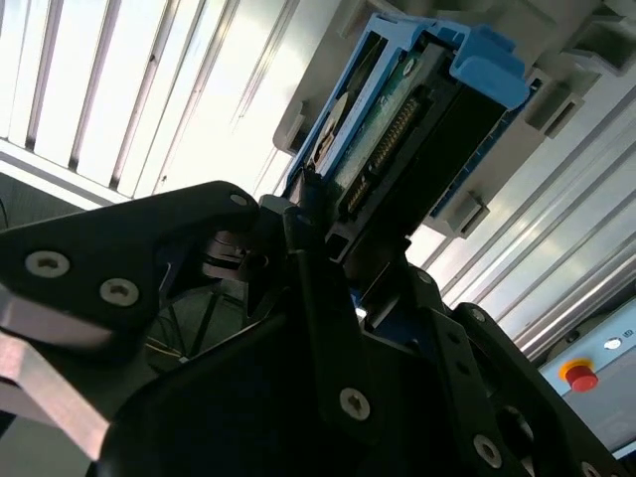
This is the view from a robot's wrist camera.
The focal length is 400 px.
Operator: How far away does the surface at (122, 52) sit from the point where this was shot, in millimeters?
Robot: About 322 mm.
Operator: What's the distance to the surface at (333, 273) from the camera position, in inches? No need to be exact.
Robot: About 4 in.
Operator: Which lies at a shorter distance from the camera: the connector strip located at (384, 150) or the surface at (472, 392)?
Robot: The surface at (472, 392).
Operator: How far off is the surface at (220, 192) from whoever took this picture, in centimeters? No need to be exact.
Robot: About 11 cm.
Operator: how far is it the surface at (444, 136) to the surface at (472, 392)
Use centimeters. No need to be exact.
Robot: About 7 cm.
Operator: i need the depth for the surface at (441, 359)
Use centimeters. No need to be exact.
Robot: About 9 cm.
